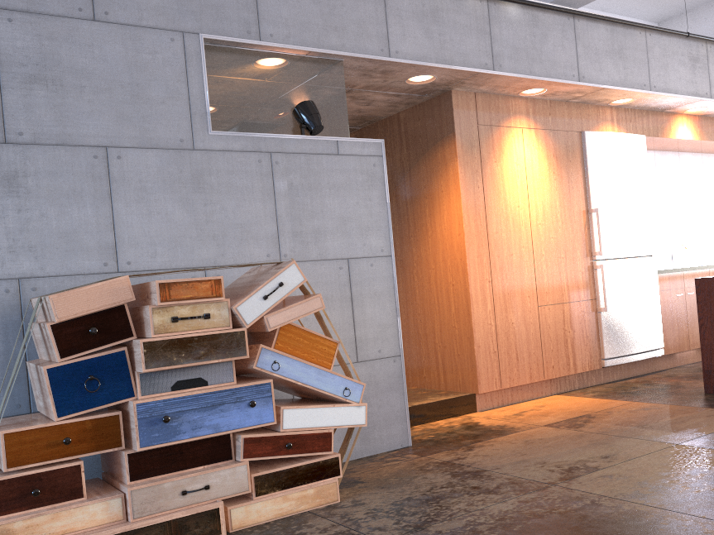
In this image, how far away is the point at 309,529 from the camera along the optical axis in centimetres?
343

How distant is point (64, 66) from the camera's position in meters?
4.02

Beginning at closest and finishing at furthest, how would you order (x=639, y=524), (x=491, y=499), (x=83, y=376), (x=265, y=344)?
(x=639, y=524) < (x=83, y=376) < (x=491, y=499) < (x=265, y=344)

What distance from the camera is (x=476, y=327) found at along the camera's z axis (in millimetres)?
6109

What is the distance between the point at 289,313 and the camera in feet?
12.3

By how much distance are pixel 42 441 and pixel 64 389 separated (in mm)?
233

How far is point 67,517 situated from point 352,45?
3438mm

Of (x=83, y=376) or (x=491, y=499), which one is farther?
(x=491, y=499)

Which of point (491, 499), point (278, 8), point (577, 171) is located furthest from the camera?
point (577, 171)

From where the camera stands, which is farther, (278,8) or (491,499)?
(278,8)

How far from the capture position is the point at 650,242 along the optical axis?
24.3 feet

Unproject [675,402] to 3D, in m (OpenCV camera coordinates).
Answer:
(2.53, 1.07, 5.71)

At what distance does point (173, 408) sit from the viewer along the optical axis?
3430 millimetres

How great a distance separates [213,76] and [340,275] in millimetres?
1479

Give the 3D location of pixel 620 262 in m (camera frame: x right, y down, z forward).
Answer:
(2.58, -0.05, 7.11)

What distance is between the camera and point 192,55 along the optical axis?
14.5 feet

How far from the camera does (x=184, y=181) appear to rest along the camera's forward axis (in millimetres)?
4329

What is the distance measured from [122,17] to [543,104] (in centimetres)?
397

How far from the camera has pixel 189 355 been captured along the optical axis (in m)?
3.45

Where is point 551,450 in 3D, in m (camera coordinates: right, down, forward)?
(1.22, 1.15, 4.53)

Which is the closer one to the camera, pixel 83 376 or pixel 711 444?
pixel 83 376

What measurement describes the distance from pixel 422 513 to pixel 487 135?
3.76 m

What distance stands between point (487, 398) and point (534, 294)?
1038 millimetres
